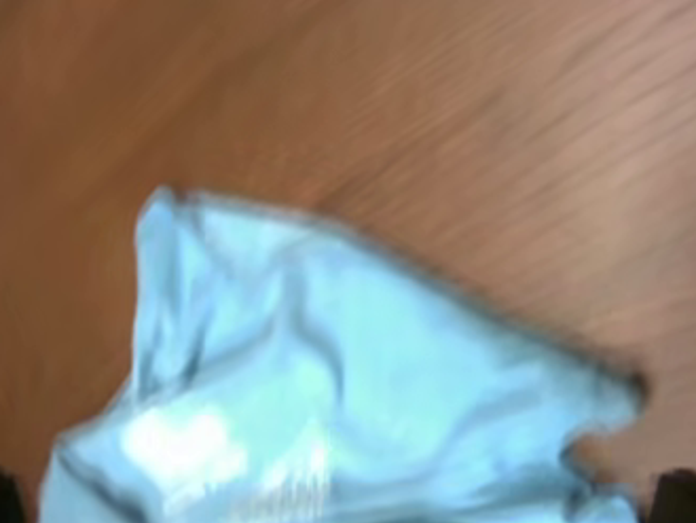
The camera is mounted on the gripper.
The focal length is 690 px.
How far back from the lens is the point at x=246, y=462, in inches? Somewhere near 18.3 in.
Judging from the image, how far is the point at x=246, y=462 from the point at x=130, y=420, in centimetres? I get 10.7 cm.
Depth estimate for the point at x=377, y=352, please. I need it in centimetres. About 39.5 cm from the camera.
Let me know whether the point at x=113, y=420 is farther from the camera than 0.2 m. yep
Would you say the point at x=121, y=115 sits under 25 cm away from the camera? nope
